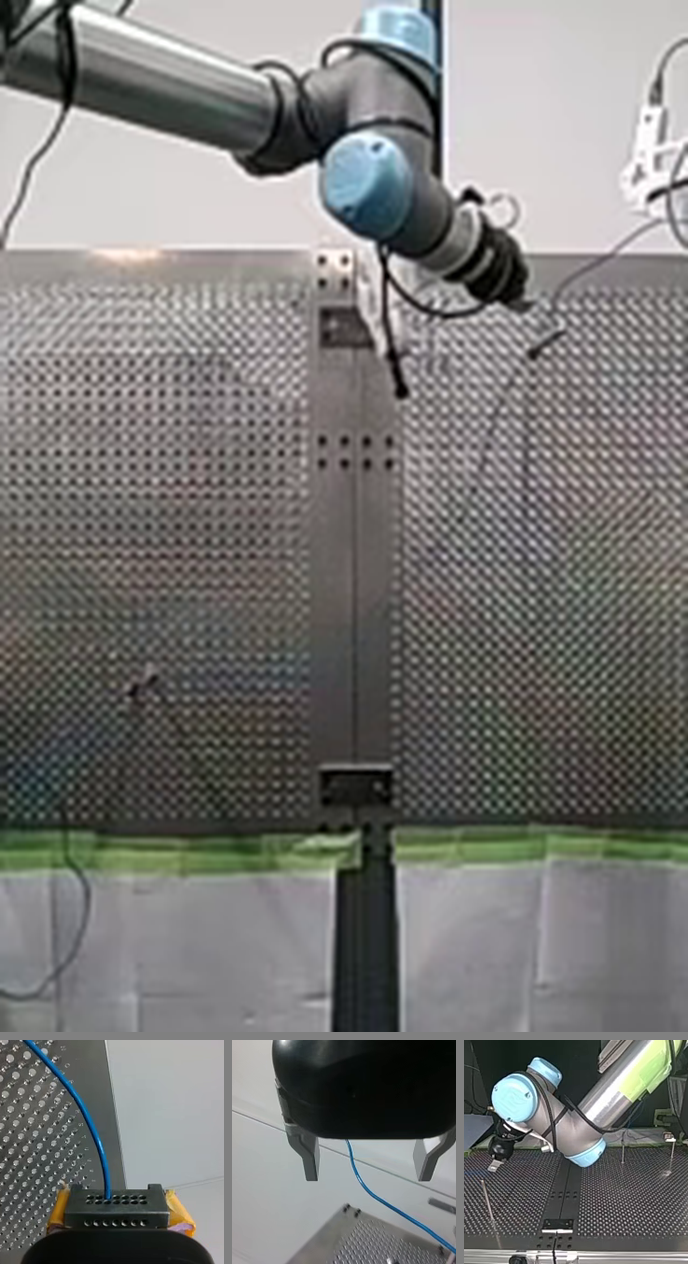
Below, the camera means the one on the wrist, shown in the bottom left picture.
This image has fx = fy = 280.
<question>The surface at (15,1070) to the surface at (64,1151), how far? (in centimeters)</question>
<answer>12.7 centimeters</answer>
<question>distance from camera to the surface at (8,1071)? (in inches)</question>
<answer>13.4 inches</answer>
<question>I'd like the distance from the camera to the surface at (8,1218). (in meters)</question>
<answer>0.459 meters</answer>
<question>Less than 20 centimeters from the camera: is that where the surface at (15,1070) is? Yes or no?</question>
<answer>no</answer>
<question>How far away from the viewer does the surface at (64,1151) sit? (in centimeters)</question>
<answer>40.7 centimeters</answer>
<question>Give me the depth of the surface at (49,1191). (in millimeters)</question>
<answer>441 millimeters</answer>
